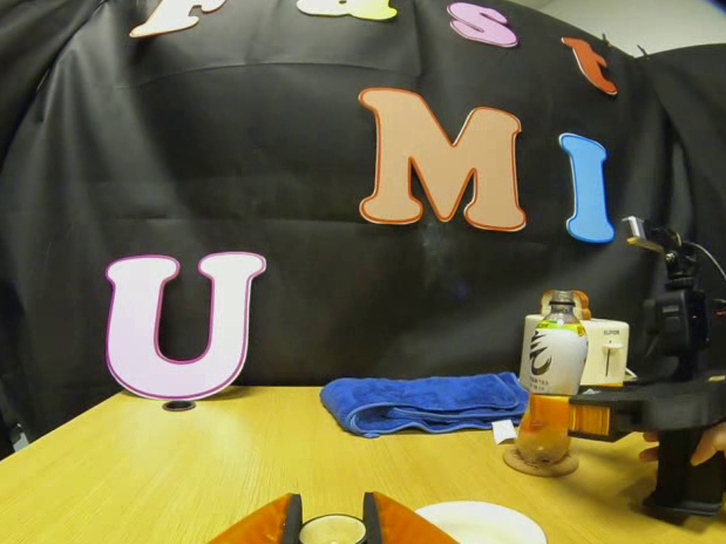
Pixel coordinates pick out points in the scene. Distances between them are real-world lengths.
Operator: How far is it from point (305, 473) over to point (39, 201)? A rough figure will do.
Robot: 65 cm
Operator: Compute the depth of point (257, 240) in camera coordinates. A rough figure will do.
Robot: 66 cm
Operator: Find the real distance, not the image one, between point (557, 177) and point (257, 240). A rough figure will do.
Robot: 66 cm
